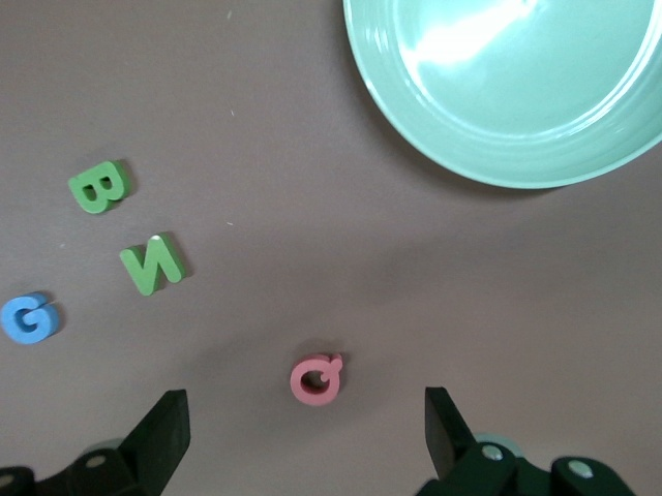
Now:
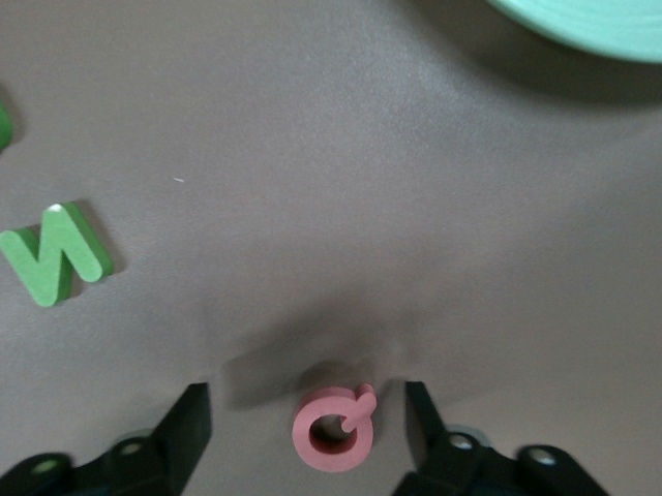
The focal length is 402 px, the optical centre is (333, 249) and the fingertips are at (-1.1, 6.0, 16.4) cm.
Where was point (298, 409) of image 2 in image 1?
[293, 366]
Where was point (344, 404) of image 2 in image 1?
[323, 364]
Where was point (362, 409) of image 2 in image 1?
[333, 368]
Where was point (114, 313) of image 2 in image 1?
[185, 301]
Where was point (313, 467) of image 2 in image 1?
[302, 402]
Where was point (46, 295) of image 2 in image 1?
[146, 288]
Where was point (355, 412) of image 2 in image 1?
[329, 369]
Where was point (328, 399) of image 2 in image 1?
[312, 361]
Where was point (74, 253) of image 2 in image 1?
[165, 264]
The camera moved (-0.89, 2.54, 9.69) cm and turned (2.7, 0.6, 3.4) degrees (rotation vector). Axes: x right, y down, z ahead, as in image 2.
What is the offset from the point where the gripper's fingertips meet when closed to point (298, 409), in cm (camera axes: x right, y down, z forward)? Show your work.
In image 1: (293, 366)
Lens distortion: small
With the camera's turn undone = (293, 366) rotated by (-2.7, -0.6, -3.4) degrees = (296, 389)
Shift in y = 389 - 409 = -20 px
Pixels from centre = 389 - 249 = 140 px
Depth = (focal length * move down - pixels from centre * move ahead) / shift = (402 * 2.54 - 140 * 9.69) / (-20) = (1021.08 - 1356.6) / (-20) = -335.52 / (-20) = 16.8 cm
Right of the camera = (x - centre x) * depth / focal length = (298 - 333) * 16.8 / 402 = -1.5 cm
Down from the camera = (y - centre y) * depth / focal length = (409 - 249) * 16.8 / 402 = 6.7 cm
From the fingertips = (right, down, depth) - fingertips = (-1.5, 6.7, 16.8) - (-1.1, 6.0, 16.4) = (-0.4, 0.7, 0.4) cm
Is that point where the fingertips would close? maybe
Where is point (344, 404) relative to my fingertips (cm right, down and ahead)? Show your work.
In image 1: (323, 364)
Lens distortion: small
With the camera's turn undone = (323, 364) rotated by (-2.7, -0.6, -3.4) degrees = (326, 385)
Shift in y = 385 - 404 = -19 px
Pixels from centre = 385 - 249 = 136 px
Depth = (focal length * move down - pixels from centre * move ahead) / shift = (402 * 2.54 - 136 * 9.69) / (-19) = (1021.08 - 1317.84) / (-19) = -296.76 / (-19) = 15.6 cm
Right of the camera = (x - centre x) * depth / focal length = (344 - 333) * 15.6 / 402 = 0.4 cm
Down from the camera = (y - centre y) * depth / focal length = (404 - 249) * 15.6 / 402 = 6.0 cm
From the fingertips = (right, down, depth) - fingertips = (0.4, 6.0, 15.6) - (-1.1, 6.0, 16.4) = (1.5, 0.0, -0.8) cm
Is that point where the fingertips would close? yes
